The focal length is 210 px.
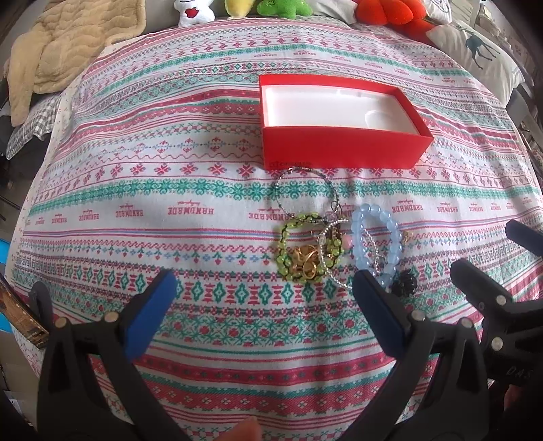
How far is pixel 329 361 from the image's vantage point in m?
0.121

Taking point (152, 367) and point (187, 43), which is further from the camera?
point (187, 43)

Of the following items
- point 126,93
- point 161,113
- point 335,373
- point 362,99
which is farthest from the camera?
point 126,93

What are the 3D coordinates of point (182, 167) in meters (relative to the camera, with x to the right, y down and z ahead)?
(-0.082, -0.047, 0.198)

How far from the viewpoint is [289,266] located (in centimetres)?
16.3

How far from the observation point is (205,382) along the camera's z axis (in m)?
0.115

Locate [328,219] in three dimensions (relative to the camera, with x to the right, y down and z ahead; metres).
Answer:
(0.059, 0.005, 0.180)

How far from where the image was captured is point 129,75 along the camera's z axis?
30.8 centimetres

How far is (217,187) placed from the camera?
18.9 cm

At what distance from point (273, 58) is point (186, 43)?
0.205 meters

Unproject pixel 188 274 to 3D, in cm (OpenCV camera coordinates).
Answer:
(-6.1, 5.0, 16.0)

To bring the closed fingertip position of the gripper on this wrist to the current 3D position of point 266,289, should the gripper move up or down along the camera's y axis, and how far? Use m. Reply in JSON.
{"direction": "down", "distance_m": 0.024}

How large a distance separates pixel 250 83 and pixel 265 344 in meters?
0.304

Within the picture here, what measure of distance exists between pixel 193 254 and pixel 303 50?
0.382m

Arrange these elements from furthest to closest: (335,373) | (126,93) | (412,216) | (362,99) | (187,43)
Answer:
(187,43)
(126,93)
(362,99)
(412,216)
(335,373)

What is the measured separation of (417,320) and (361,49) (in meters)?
0.479

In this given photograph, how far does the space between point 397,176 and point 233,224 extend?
18.4cm

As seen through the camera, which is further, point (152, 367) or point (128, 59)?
point (128, 59)

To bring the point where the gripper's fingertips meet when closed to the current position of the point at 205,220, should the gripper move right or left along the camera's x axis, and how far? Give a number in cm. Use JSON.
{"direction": "left", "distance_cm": 4.8}

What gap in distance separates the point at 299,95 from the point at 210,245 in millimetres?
178

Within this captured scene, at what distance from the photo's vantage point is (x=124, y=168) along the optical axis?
18.7 cm

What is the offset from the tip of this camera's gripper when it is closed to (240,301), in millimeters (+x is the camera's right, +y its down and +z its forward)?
(-17, 32, 19)

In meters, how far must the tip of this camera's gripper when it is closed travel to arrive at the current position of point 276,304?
0.040

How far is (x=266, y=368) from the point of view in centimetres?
12.0

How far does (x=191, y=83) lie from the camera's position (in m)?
0.247

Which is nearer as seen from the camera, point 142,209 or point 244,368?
point 244,368

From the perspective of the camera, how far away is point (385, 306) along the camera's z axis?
0.071 meters
